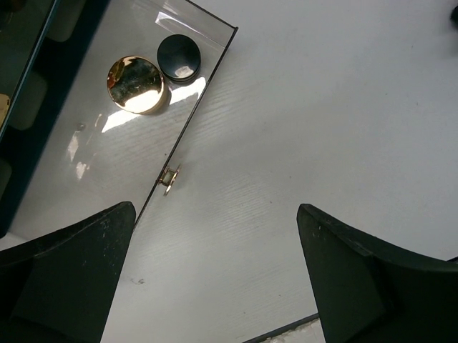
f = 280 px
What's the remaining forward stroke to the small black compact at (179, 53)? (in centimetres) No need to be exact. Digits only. 20
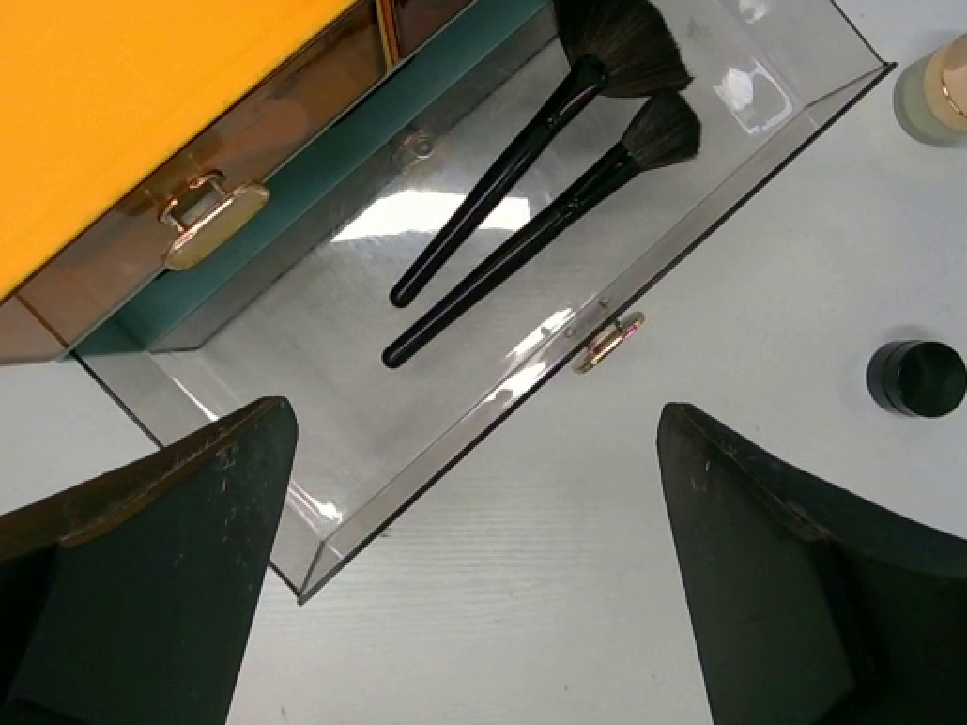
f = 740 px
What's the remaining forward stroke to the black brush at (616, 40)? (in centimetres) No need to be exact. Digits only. 24
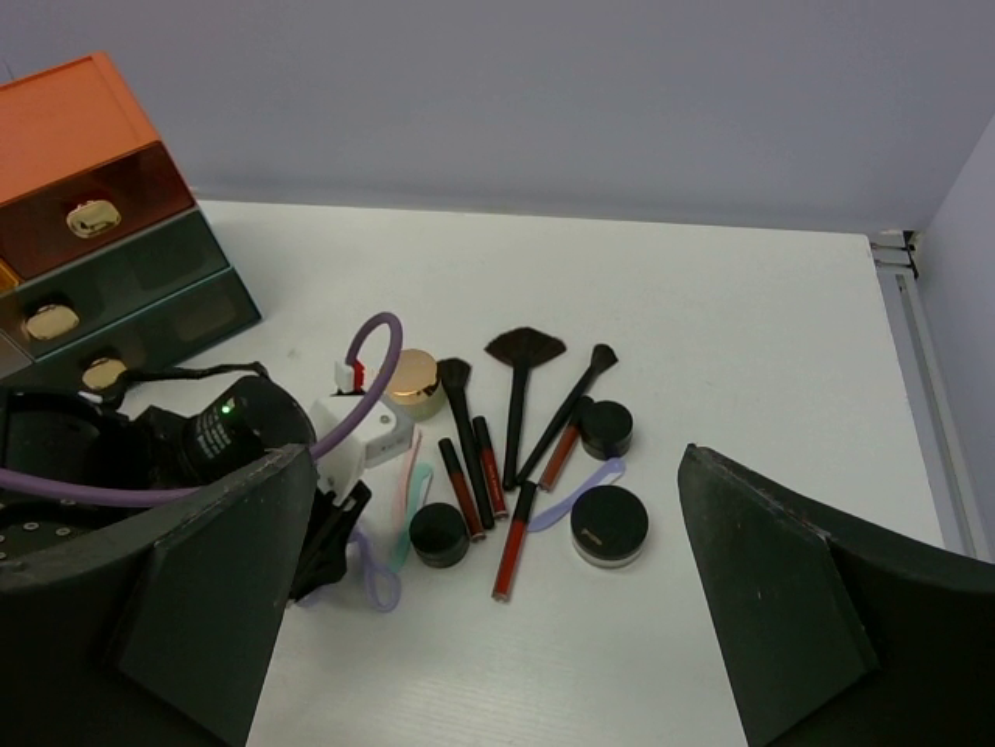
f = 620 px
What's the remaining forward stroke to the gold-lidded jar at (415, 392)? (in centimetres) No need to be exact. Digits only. 27
